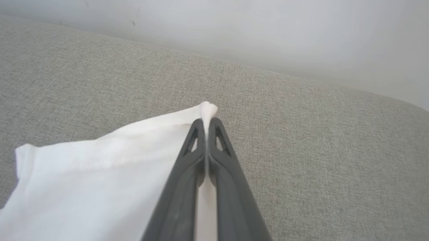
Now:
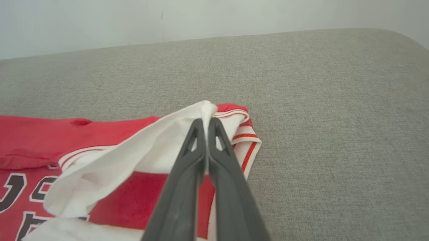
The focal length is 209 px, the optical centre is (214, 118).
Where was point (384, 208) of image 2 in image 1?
out of view
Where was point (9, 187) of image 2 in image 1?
out of view
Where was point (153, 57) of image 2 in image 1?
[124, 110]
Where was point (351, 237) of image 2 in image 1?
out of view
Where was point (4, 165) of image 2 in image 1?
out of view
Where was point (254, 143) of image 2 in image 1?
out of view
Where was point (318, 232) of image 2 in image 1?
out of view
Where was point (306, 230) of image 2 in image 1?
out of view
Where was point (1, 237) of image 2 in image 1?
out of view
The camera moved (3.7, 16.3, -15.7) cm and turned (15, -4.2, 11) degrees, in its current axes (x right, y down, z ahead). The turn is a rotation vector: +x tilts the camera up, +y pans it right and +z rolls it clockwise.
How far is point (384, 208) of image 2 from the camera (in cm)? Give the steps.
Same point in image 1: out of view, so can't triangulate
Estimated depth ~ 14.8 cm
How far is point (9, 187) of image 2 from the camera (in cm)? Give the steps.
Same point in image 1: out of view, so can't triangulate
Estimated depth ~ 19.1 cm
